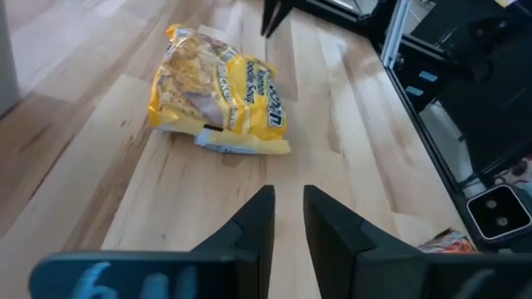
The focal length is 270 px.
the yellow noodle packet at pixel (218, 91) how wide
(A) 0.074 metres
(B) 0.106 metres
B
The yellow noodle packet at pixel (218, 91) is how far from the camera?
(A) 0.087 metres
(B) 0.203 metres
(C) 0.057 metres
(D) 0.133 metres
B
